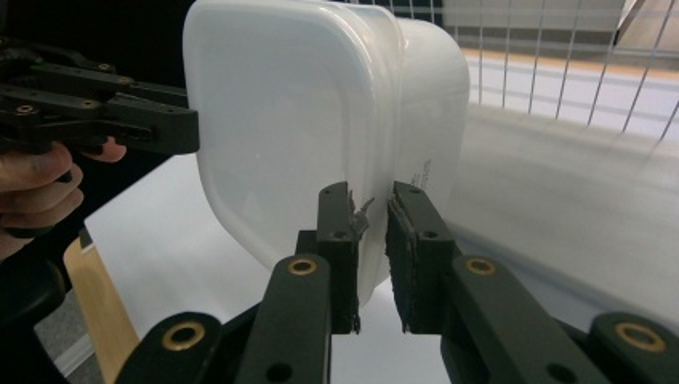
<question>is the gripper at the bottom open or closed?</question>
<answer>it's partly open, with a gap between its fingers.</answer>
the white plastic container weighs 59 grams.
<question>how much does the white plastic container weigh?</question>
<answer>it weighs 59 grams.</answer>
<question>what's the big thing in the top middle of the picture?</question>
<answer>it's a white plastic container with a lid.</answer>
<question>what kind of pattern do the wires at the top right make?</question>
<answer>a wire grid</answer>
<question>How far does the surface at x=618, y=112 sit from the box at x=321, y=120, in centimeters?</question>
<answer>33.4cm</answer>
